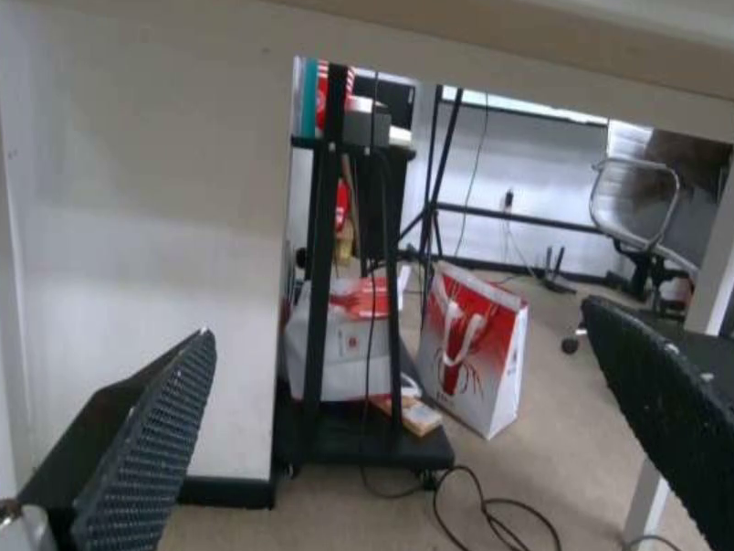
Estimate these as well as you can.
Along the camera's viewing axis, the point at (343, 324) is 1012mm out.
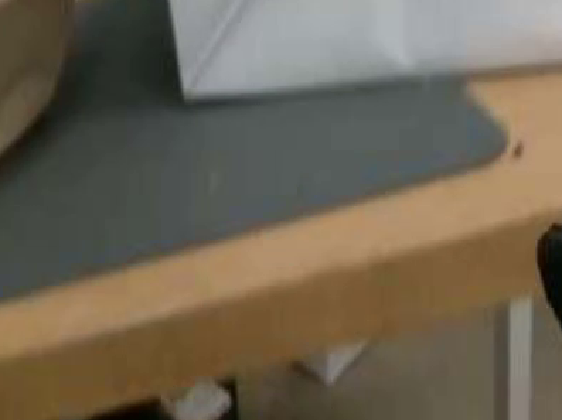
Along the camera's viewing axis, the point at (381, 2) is 267mm out.
